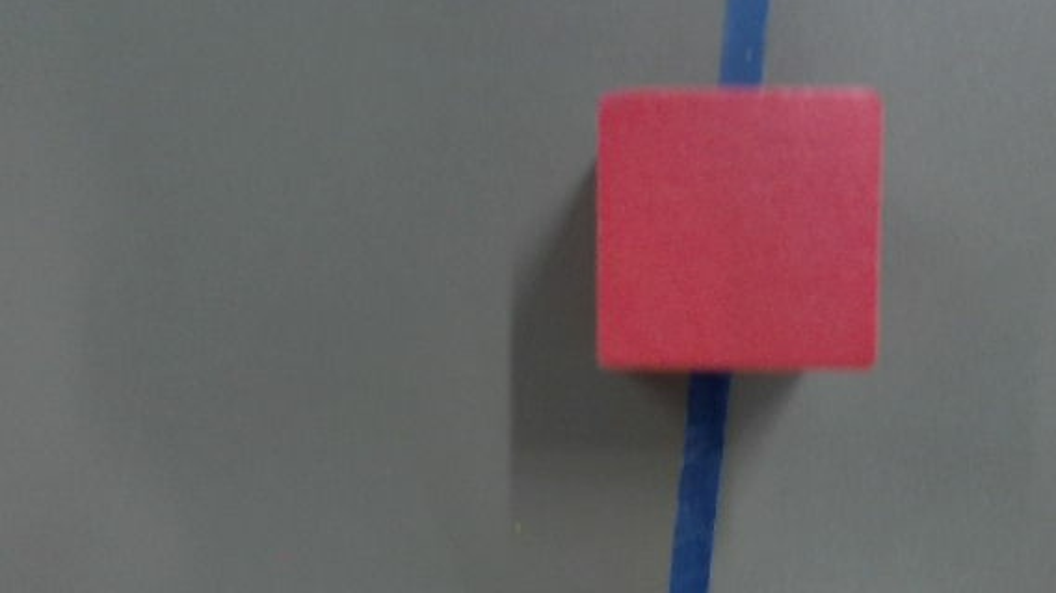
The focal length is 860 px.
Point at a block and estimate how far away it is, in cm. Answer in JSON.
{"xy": [737, 192], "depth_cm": 14.1}
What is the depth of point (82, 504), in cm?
21.1
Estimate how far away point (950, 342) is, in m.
0.199
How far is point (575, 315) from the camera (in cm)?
20.2
